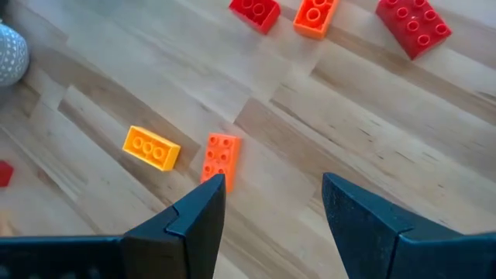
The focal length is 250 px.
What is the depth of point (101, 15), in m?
0.356
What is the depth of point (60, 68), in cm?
37.1
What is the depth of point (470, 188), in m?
0.231
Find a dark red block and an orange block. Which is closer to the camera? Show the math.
Dark red block: at (5, 169), depth ~ 38.1 cm
Orange block: at (145, 144), depth ~ 29.9 cm
Compare the depths: 29.9 < 38.1
Answer: orange block
